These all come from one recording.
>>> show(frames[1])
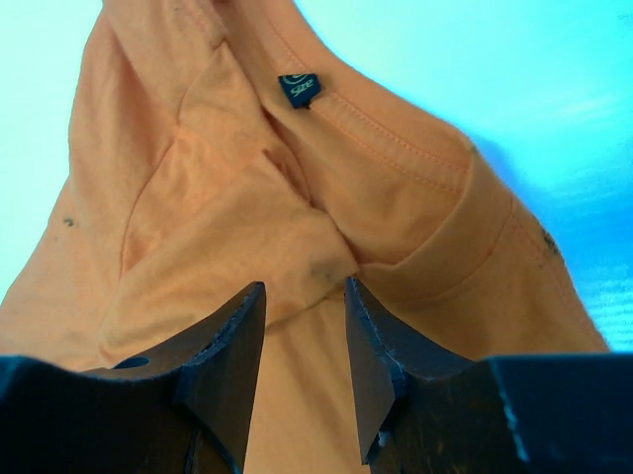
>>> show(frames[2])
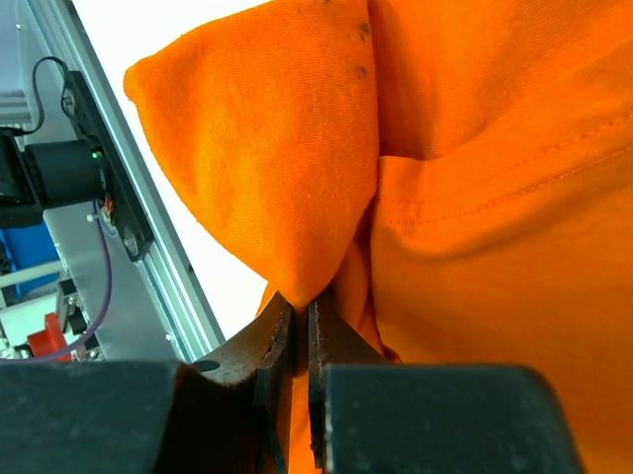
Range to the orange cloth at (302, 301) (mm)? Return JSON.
{"value_mm": 117}
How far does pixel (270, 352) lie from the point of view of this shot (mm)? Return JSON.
{"value_mm": 82}
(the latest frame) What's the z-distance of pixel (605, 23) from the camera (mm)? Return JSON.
{"value_mm": 86}
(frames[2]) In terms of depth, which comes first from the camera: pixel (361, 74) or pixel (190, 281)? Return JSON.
{"value": "pixel (361, 74)"}
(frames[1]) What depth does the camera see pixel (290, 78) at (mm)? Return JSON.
{"value_mm": 158}
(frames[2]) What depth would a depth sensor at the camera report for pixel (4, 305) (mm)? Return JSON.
{"value_mm": 2146}
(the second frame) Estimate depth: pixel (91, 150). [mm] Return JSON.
{"value_mm": 374}
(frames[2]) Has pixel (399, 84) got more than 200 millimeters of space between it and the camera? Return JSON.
{"value": false}
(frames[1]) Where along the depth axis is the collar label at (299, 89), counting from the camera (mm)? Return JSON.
{"value_mm": 157}
